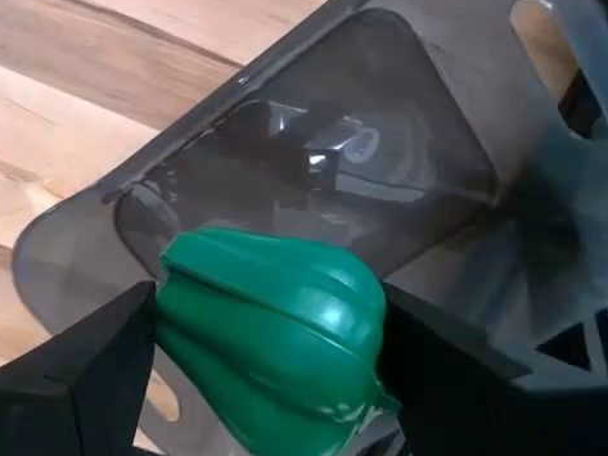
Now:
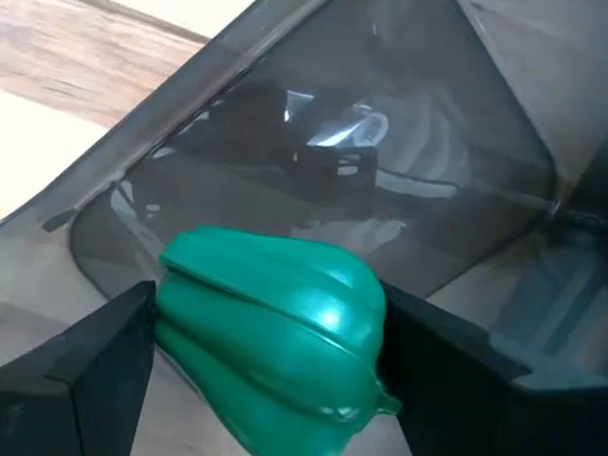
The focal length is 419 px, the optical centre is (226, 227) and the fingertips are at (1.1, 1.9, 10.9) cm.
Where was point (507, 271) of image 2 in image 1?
[456, 250]
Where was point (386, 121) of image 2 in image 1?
[377, 136]
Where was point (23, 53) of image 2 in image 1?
[91, 66]
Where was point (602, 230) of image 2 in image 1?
[524, 217]
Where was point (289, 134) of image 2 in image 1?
[290, 139]
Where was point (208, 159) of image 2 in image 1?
[225, 156]
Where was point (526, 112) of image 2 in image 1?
[473, 129]
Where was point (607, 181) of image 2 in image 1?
[531, 182]
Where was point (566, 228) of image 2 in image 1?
[501, 216]
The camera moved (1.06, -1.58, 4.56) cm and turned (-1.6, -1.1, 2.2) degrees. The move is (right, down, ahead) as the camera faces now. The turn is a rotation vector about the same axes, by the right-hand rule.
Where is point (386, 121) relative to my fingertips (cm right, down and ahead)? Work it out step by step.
Match in image 1: (377, 136)
Lens distortion: small
Without the rotation = (377, 136) rotated by (1.6, 1.1, -2.2) degrees = (383, 117)
Disparity in y = 117 - 121 = -4 px, too small to triangulate
Estimated depth ≈ 15.9 cm
Right of the camera = (x - centre x) * depth / focal length = (386 - 226) * 15.9 / 419 = 6.1 cm
Down from the camera = (y - centre y) * depth / focal length = (121 - 227) * 15.9 / 419 = -4.0 cm
From the fingertips = (right, down, depth) - fingertips = (6.1, -4.0, 15.9) - (1.1, 1.9, 10.9) = (5.0, -5.9, 5.0) cm
Would the fingertips close on that exact spot? no
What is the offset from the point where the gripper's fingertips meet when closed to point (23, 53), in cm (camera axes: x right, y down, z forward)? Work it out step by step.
Match in image 1: (91, 66)
Lens distortion: small
Without the rotation = (91, 66) rotated by (1.6, 1.1, -2.2) degrees = (92, 59)
Disparity in x = 92 - 23 = 69 px
Pixels from centre = 92 - 226 = -134 px
Depth = (focal length * move right - pixels from centre * move ahead) / disparity = (419 * 1.06 - (-134) * 4.56) / 69 = (444.14 - (-611.04)) / 69 = 1055.18 / 69 = 15.3 cm
Right of the camera = (x - centre x) * depth / focal length = (23 - 226) * 15.3 / 419 = -7.4 cm
Down from the camera = (y - centre y) * depth / focal length = (53 - 227) * 15.3 / 419 = -6.4 cm
From the fingertips = (right, down, depth) - fingertips = (-7.4, -6.4, 15.3) - (1.1, 1.9, 10.9) = (-8.5, -8.3, 4.4) cm
Would the fingertips close on that exact spot? no
